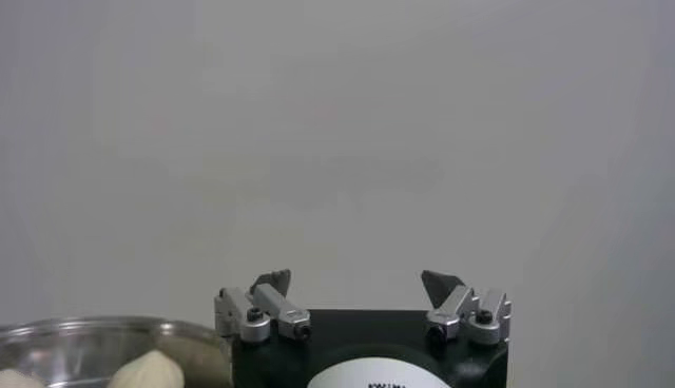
Which is at less depth: point (480, 138) or point (173, 365)?
A) point (480, 138)
B) point (173, 365)
=> B
Estimate the distance from the camera to point (428, 221).
A) 33 inches
B) 51 inches
C) 13 inches
D) 21 inches
=> D
Relative to the camera, is point (444, 45) nearer than point (34, 341)?
A) No
B) Yes
=> A
Distance of the baozi at pixel (148, 371) from the lens?
A) 14 inches
B) 7 inches
C) 3 inches
D) 2 inches
=> A
Quick check: how far is point (404, 171) from the baozi at pixel (148, 371)?
A) 17 inches
B) 9 inches
=> A
Length of the straight line joining point (34, 341) and point (583, 61)?
A) 49 inches
B) 77 inches
C) 32 inches
D) 119 inches
=> C
I want to know how far point (404, 171) is from the camera.
A) 21 inches
B) 85 inches
C) 43 inches
=> A
Estimate depth: point (583, 61).
A) 21 inches
B) 45 inches
C) 10 inches
=> A
